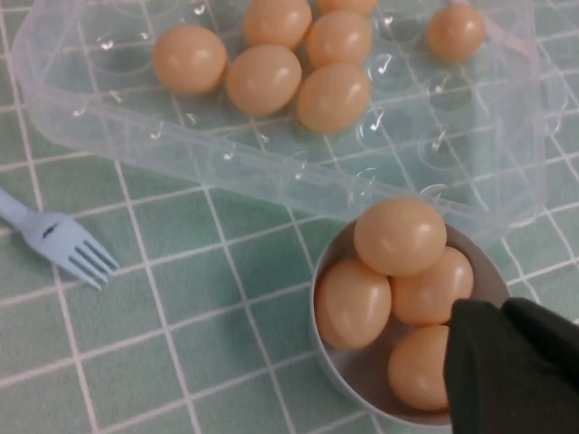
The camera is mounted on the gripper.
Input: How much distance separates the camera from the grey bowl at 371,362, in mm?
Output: 309 mm
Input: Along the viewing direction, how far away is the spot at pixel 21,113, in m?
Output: 0.345 m
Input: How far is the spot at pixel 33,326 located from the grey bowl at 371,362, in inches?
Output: 7.2 in
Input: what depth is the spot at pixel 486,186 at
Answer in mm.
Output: 397 mm
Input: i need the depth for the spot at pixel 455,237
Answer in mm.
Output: 321 mm
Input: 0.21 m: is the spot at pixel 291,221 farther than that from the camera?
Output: yes
